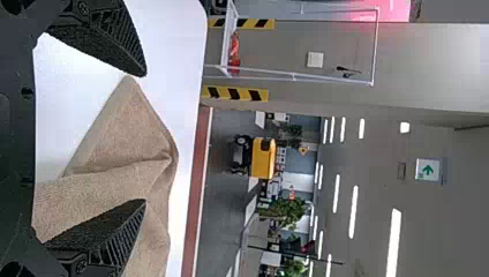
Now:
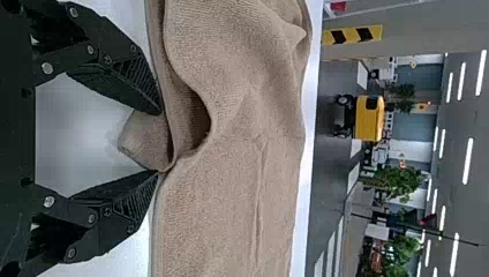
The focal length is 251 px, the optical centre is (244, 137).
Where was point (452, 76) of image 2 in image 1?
[327, 123]
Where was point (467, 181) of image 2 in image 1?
[336, 211]
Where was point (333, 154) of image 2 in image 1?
[233, 189]
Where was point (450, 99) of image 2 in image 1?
[325, 141]
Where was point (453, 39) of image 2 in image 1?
[318, 109]
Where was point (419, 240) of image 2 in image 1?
[304, 262]
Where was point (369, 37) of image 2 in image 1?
[258, 99]
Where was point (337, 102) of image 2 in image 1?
[236, 142]
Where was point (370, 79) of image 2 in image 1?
[267, 119]
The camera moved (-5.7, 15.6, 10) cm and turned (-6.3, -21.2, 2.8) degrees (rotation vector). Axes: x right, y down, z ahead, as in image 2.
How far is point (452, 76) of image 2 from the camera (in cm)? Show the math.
Match in image 1: (327, 123)
Lens distortion: small
Without the rotation = (327, 123) rotated by (6.3, 21.2, -2.8) degrees = (452, 80)
Parallax in y = 80 - 76 = 4 px, too small to triangulate
Estimated depth ≈ 890.5 cm
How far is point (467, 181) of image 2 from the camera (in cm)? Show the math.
Match in image 1: (336, 211)
Lens distortion: small
Without the rotation = (336, 211) rotated by (6.3, 21.2, -2.8) degrees = (464, 188)
Parallax in y = 188 - 181 = 7 px, too small to triangulate
Estimated depth ≈ 651.8 cm
